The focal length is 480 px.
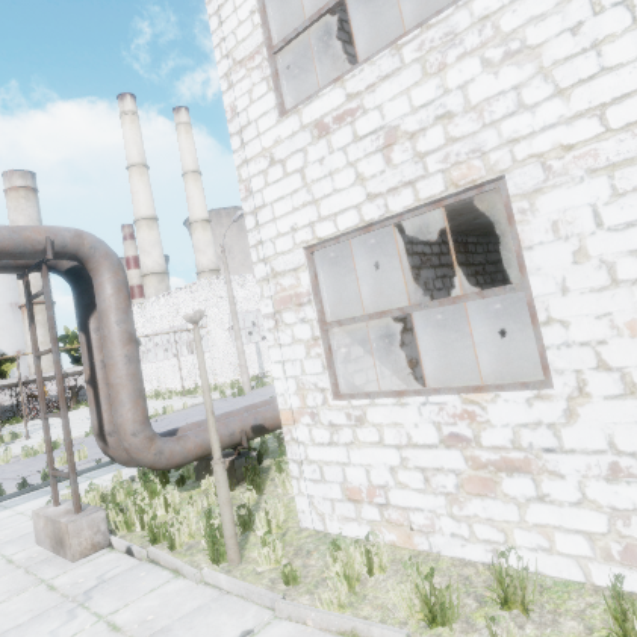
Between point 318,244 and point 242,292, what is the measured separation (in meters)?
30.8

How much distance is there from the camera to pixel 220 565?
6.62 metres

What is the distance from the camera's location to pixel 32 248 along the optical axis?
7.93 metres

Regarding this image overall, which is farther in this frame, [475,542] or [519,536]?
[475,542]

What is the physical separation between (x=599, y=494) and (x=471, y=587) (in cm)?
156

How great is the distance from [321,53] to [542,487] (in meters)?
8.22

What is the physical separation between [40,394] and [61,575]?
3086 mm

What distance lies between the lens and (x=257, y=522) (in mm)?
7338

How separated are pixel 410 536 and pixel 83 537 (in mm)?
5173

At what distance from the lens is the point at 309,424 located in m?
6.94

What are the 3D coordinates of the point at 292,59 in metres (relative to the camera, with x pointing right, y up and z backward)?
(-0.46, 4.64, -8.34)

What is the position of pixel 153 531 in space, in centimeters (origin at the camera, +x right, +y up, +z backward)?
(-253, -326, -779)

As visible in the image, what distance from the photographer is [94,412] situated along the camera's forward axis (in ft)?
30.9

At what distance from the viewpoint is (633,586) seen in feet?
14.3

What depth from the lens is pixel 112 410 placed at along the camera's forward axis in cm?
882

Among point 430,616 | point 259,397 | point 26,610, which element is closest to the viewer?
point 430,616

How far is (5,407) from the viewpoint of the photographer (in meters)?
44.0

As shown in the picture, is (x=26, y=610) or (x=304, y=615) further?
(x=26, y=610)

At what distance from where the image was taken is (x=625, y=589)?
14.5 ft

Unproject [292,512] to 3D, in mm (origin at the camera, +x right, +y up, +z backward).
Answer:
(-401, -3057, -7992)

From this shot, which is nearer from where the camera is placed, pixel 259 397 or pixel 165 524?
pixel 165 524

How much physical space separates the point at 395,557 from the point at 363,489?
86cm

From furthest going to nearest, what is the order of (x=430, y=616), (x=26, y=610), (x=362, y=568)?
(x=26, y=610)
(x=362, y=568)
(x=430, y=616)
